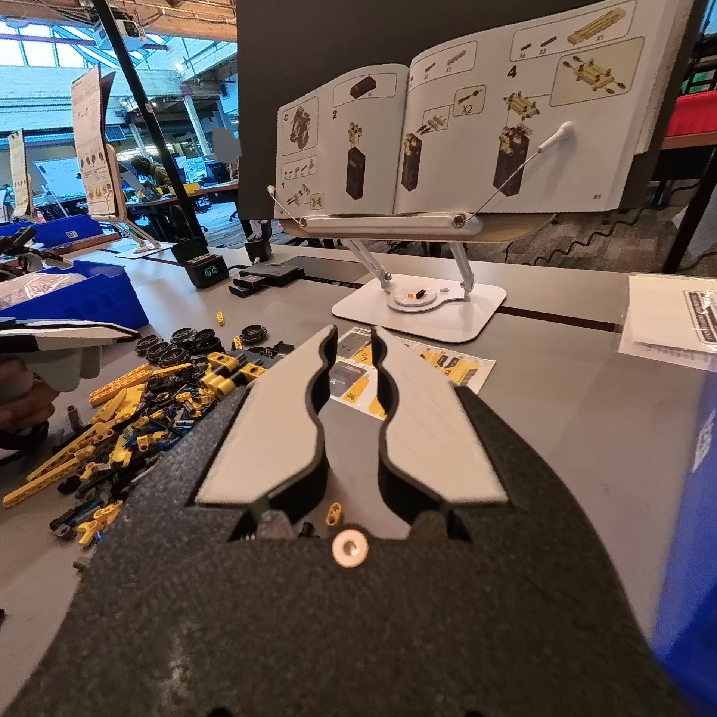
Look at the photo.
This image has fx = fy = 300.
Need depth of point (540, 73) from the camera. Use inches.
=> About 8.7 inches from the camera.
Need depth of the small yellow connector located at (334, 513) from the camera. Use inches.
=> About 8.1 inches from the camera.
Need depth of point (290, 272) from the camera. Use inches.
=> About 23.8 inches from the camera.
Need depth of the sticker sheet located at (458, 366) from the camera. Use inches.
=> About 12.7 inches from the camera.
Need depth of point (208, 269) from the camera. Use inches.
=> About 25.6 inches from the camera.
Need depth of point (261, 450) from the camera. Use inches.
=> About 2.9 inches from the camera.
